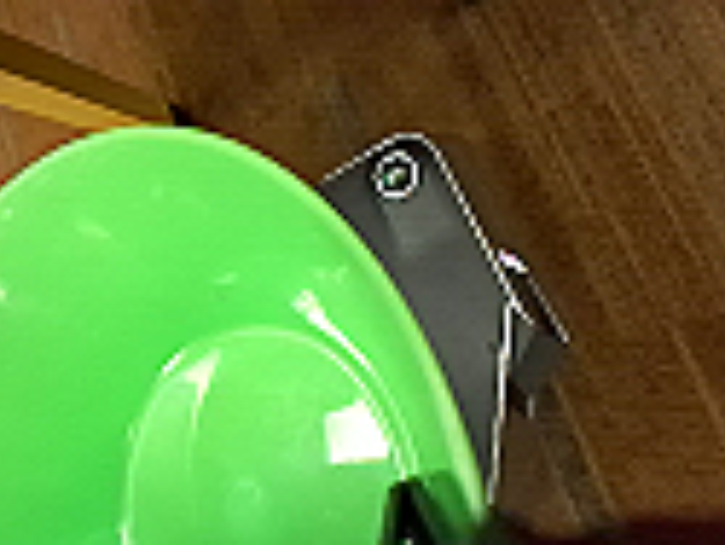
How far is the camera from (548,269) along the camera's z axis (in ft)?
2.727

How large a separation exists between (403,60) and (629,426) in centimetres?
69.6

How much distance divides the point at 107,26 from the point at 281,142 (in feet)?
2.000

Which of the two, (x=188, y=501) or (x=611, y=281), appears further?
(x=611, y=281)

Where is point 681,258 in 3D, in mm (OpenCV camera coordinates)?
(454, -21, 760)

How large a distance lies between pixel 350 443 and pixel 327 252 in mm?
66

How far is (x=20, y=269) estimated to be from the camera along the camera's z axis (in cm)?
17.9

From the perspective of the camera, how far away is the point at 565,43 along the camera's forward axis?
0.818 meters

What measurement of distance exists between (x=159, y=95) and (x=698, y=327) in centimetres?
113.4

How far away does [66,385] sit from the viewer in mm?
190

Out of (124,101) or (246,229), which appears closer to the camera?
(246,229)

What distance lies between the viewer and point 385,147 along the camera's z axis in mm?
640

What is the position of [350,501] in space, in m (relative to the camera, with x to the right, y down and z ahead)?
(-0.004, 0.074, 0.169)

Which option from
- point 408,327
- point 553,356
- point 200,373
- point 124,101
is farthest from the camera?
point 124,101

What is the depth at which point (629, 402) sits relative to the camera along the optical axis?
2.579 feet

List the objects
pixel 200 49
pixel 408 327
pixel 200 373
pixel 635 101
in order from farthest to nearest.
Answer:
pixel 200 49 → pixel 635 101 → pixel 200 373 → pixel 408 327

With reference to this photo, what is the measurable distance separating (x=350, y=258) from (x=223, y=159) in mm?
49

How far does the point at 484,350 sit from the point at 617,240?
36.6 cm

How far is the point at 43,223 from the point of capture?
17.5 centimetres

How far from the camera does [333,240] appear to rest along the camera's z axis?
14.6cm

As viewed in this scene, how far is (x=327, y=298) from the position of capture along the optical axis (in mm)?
173

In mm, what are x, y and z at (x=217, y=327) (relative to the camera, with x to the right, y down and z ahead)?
(-55, 21, 196)
